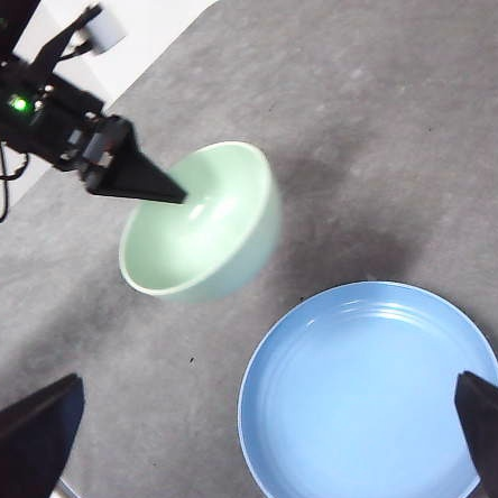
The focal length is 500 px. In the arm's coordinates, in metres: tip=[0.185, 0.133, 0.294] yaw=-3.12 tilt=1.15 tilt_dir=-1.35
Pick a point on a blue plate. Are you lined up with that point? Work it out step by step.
Blue plate: pixel (353, 440)
Going straight down, the gripper lands: below the image
Gap right in the image ≈ -0.046 m
Gap up in the image ≈ 0.098 m
Image right, in the arm's axes = (cos(yaw), sin(yaw)) = (cos(-3.12), sin(-3.12)) = (-1.000, -0.022)
Image up, in the arm's axes = (-sin(yaw), cos(yaw)) = (0.022, -1.000)
Move = gap right × image right + gap up × image up = -0.046 × (-1.000, -0.022) + 0.098 × (0.022, -1.000) = (0.048, -0.097) m
Target = tip + move = (0.185, 0.133) + (0.048, -0.097) = (0.233, 0.036) m
Distance to move = √(0.048² + (-0.097)²) = 0.108 m
Lined up (within 0.02 m)? 0.108 ≥ 0.02, so no
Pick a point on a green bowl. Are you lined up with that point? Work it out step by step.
Green bowl: pixel (196, 249)
Going straight down, the gripper lands: below the image
Gap right in the image ≈ -0.142 m
Gap up in the image ≈ 0.246 m
Image right, in the arm's axes = (cos(yaw), sin(yaw)) = (cos(-3.12), sin(-3.12)) = (-1.000, -0.022)
Image up, in the arm's axes = (-sin(yaw), cos(yaw)) = (0.022, -1.000)
Move = gap right × image right + gap up × image up = -0.142 × (-1.000, -0.022) + 0.246 × (0.022, -1.000) = (0.147, -0.243) m
Target = tip + move = (0.185, 0.133) + (0.147, -0.243) = (0.332, -0.110) m
Distance to move = √(0.147² + (-0.243)²) = 0.284 m
Lined up (within 0.02 m)? 0.284 ≥ 0.02, so no
